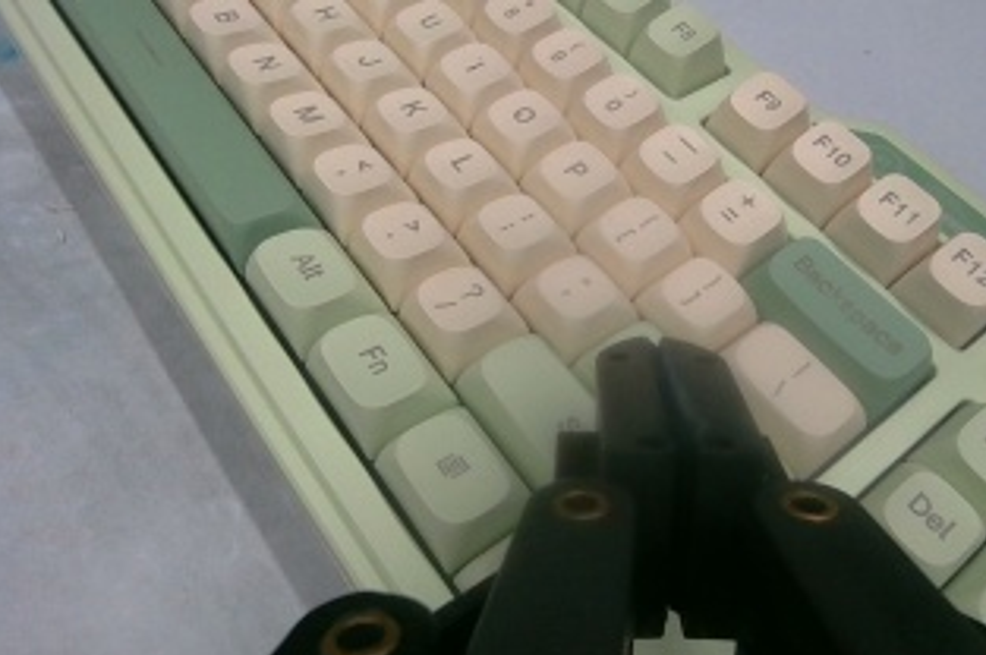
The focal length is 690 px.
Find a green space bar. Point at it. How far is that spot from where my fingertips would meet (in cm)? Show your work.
Where the fingertips would meet: at (651, 417), depth ~ 11.2 cm
Green space bar: at (247, 203), depth ~ 12.8 cm
Ahead = object depth - fingertip depth = 12.8 - 11.2 = 1.6 cm
Right of the fingertips ~ -7.5 cm
Down from the fingertips ~ -3.9 cm
Straight-line distance = sqrt(ahead**2 + right**2 + down**2) = sqrt(1.6**2 + (-7.5)**2 + (-3.9)**2) = 8.6 cm
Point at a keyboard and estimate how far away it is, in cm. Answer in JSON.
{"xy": [458, 190], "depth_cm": 13.5}
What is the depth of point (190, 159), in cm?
13.2
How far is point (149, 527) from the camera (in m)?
0.12
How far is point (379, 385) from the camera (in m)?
0.11
